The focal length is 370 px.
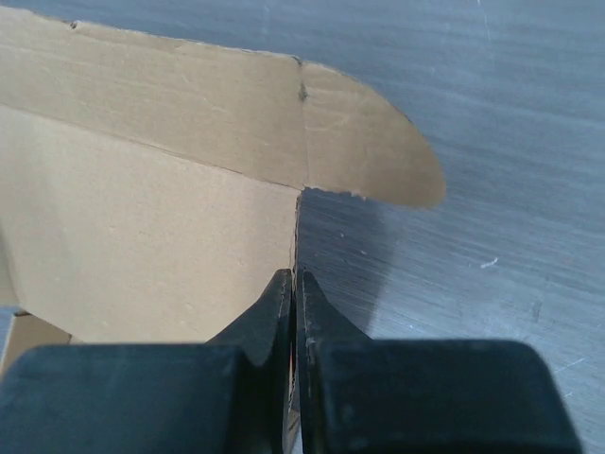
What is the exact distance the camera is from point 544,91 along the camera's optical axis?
250 millimetres

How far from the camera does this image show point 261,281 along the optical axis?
19.1 centimetres

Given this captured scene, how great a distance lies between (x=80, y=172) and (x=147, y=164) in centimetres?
5.6

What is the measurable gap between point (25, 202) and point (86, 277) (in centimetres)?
6.5

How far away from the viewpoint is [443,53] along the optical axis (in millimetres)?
270

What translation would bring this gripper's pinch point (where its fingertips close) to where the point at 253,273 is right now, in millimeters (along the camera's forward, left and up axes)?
(42, 20, -4)

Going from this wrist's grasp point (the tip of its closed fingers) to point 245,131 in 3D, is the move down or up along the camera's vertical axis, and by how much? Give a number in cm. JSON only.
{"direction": "up", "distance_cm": 5.7}

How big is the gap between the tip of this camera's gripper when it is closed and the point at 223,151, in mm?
61

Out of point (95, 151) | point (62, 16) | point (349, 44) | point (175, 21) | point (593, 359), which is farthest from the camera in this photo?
point (62, 16)

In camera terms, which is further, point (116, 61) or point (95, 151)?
point (95, 151)

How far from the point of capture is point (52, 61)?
0.542 feet

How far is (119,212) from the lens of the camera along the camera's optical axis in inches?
8.55

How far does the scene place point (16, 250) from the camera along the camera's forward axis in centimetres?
28.3

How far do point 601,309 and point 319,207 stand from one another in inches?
7.96

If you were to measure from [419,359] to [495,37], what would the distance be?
30.0 centimetres

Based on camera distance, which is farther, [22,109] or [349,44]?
[349,44]

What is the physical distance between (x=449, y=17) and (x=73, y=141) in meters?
0.267

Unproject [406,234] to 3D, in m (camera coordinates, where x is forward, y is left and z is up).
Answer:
(0.278, -0.082, -0.002)

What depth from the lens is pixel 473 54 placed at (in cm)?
26.4

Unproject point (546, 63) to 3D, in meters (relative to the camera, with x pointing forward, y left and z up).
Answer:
(0.249, -0.169, 0.114)

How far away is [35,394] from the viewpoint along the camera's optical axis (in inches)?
1.25

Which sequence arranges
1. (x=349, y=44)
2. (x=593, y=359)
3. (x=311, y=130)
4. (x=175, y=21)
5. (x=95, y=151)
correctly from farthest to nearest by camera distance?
(x=175, y=21)
(x=349, y=44)
(x=593, y=359)
(x=95, y=151)
(x=311, y=130)

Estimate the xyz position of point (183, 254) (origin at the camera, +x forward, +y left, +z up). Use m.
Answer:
(0.210, 0.064, -0.013)

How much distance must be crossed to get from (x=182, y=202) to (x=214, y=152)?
0.134 ft

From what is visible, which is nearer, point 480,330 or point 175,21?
point 480,330

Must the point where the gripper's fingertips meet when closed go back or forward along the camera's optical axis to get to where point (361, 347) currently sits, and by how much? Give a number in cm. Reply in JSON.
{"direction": "back", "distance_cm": 11.5}

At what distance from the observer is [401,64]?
0.280m
